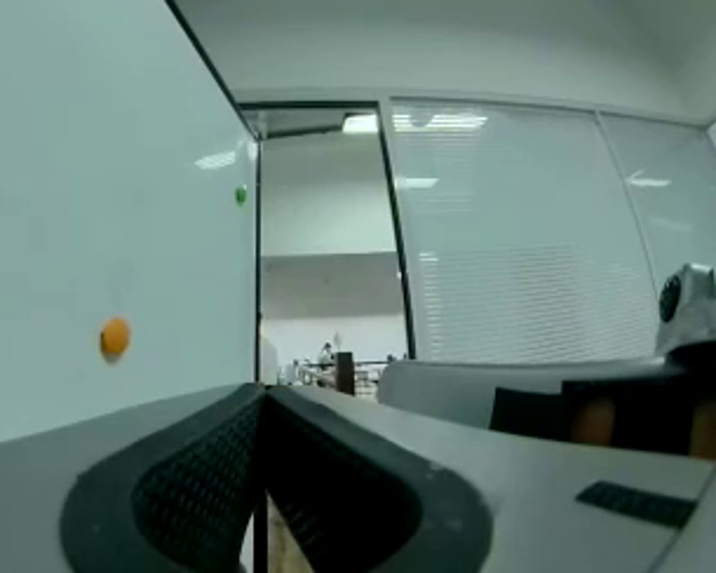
Operator: Depth-wise, which is further back, pixel (99, 198) or pixel (444, 17)?
Robot: pixel (444, 17)
Operator: distance from pixel (496, 78) to pixel (278, 252)? Use cm.
Robot: 217 cm
Operator: How far into the scene is pixel (569, 59), counting from the camera? Use cm.
Robot: 181 cm
Operator: What depth does the camera see pixel (278, 252) at? Use cm.
Robot: 308 cm
Operator: In the actual world, pixel (569, 59) is how far from pixel (160, 292)? Use cm.
Robot: 250 cm
Operator: How distant is pixel (99, 198) from pixel (257, 158)? Use cm.
Robot: 47 cm
Operator: which is deeper pixel (160, 292) or pixel (496, 78)
Robot: pixel (496, 78)
Operator: From the camera, how far is pixel (257, 158)? Use cm.
Robot: 65 cm
